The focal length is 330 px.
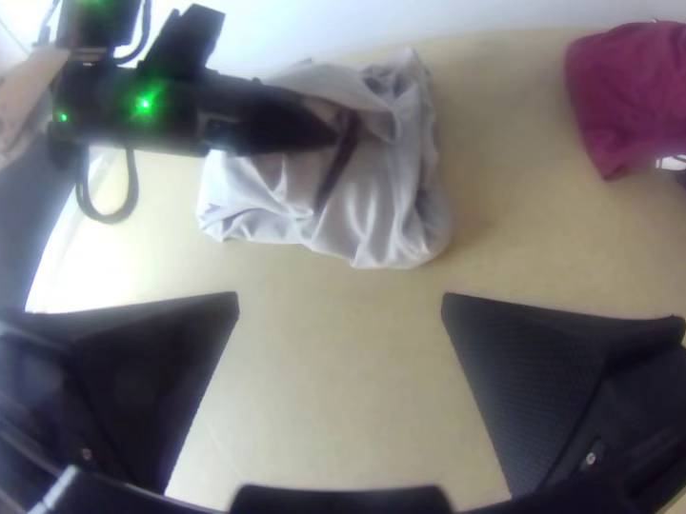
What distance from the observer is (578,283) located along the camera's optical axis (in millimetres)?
190

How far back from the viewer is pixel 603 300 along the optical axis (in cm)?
17.6

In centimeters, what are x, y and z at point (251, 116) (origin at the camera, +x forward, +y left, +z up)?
(18.4, 5.8, 8.6)

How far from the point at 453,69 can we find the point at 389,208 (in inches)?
9.20

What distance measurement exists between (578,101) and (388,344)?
0.855 feet

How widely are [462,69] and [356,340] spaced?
32.0 cm

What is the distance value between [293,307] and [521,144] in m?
0.251

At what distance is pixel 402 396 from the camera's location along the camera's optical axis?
21.3cm

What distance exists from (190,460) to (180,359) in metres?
0.269

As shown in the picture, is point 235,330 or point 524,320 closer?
point 524,320

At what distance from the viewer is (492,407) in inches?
3.04

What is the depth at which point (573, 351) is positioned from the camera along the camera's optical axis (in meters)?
0.049

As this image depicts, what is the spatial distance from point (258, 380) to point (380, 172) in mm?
198

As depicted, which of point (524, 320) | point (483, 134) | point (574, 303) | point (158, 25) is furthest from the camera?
point (158, 25)

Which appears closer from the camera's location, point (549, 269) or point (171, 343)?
point (171, 343)

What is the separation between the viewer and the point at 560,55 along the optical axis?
271 millimetres

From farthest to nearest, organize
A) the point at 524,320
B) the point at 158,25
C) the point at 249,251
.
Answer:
the point at 158,25, the point at 249,251, the point at 524,320

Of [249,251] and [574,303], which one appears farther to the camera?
[249,251]

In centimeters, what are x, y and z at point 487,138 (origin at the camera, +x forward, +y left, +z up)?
(27.0, -13.6, 10.8)

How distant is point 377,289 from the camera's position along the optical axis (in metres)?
0.256

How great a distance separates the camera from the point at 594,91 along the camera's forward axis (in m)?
0.187

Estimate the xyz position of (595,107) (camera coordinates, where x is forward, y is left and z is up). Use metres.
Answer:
(0.191, -0.214, 0.118)

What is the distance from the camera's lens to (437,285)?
23.7 cm
